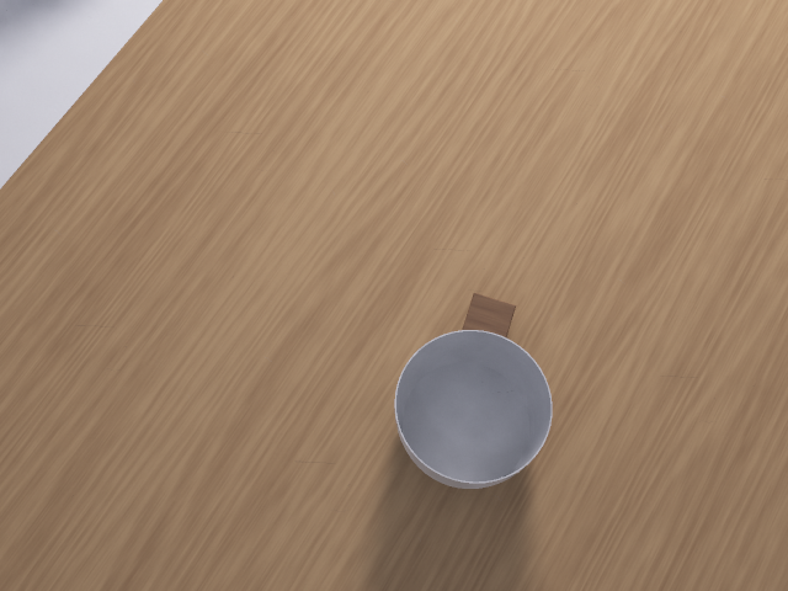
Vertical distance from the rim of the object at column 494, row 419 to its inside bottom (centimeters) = 8
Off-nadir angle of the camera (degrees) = 22
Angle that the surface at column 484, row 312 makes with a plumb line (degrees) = 90
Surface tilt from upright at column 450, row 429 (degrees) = 90
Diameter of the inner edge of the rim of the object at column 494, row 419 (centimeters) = 16
